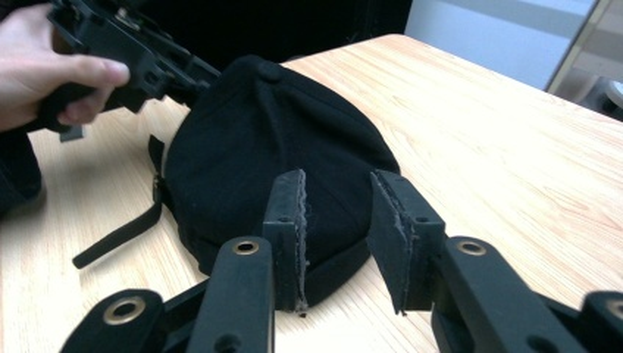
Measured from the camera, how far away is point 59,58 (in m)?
0.21

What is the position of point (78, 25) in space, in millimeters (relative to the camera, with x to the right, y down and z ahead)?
(-152, -99, 207)

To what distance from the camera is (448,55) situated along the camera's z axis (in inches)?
19.92

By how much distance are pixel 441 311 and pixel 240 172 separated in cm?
14.9

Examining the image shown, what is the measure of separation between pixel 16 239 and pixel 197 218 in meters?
0.16

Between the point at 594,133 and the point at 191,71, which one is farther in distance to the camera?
the point at 594,133

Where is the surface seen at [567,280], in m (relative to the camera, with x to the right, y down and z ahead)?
(0.178, 0.071, 0.219)

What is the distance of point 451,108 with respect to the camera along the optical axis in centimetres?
38.3

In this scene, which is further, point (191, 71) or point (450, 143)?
point (450, 143)

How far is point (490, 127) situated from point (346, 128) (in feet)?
0.74

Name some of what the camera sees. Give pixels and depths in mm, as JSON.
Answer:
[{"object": "rounded cap", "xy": [272, 147], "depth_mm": 197}]

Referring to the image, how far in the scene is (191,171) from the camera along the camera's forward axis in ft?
0.69

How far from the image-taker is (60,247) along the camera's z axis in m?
0.23

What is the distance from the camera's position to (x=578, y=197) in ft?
0.91

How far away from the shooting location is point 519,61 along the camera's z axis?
47.78 inches

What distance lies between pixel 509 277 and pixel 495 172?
278 mm

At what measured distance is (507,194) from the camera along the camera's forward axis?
27.8cm

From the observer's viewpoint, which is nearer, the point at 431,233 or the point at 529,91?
the point at 431,233
